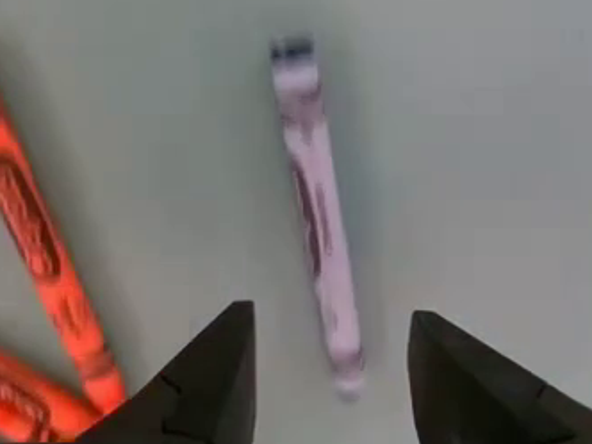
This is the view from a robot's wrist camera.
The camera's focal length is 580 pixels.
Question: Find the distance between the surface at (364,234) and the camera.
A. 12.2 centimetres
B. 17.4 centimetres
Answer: A

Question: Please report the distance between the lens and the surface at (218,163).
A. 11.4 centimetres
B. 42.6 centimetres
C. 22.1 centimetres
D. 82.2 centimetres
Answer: A

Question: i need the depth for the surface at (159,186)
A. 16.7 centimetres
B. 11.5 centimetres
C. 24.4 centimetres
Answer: B

